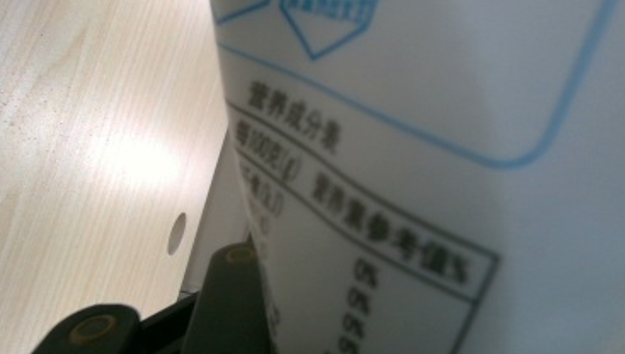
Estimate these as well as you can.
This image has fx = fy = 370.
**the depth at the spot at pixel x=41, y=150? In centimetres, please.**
About 18.3 cm.

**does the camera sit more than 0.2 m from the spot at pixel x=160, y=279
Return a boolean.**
True

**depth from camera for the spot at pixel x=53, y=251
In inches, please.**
About 8.3 in.

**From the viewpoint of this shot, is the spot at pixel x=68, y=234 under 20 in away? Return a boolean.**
True

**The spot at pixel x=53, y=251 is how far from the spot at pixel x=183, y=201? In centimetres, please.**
About 20.0 cm.

